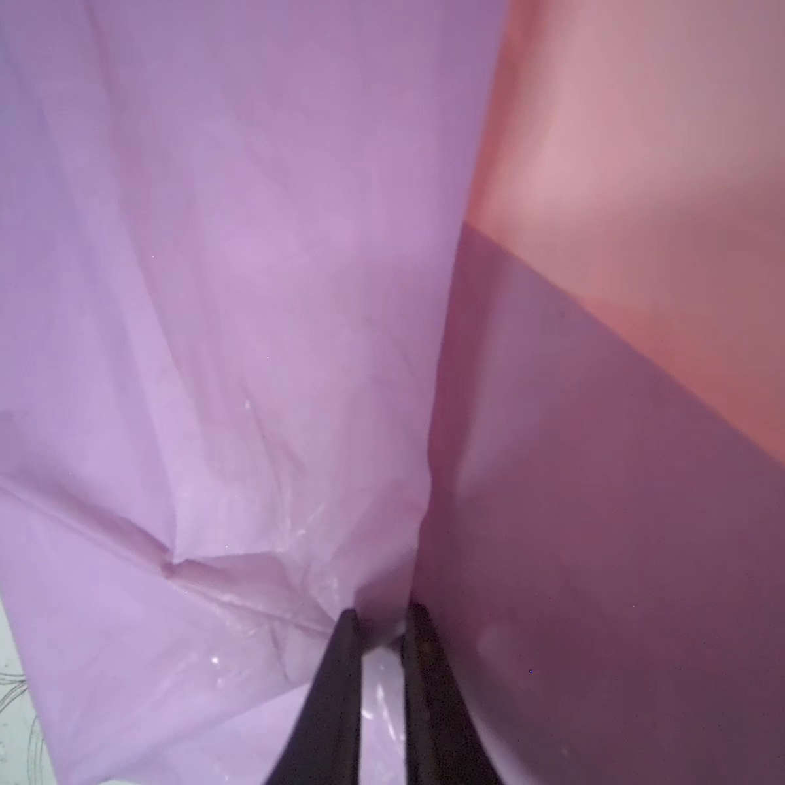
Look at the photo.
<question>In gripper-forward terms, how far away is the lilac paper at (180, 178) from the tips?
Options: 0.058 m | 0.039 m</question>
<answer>0.039 m</answer>
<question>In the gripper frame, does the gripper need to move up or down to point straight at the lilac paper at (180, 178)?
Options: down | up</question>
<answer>up</answer>
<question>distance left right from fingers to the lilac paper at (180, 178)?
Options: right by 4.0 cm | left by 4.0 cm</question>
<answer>left by 4.0 cm</answer>
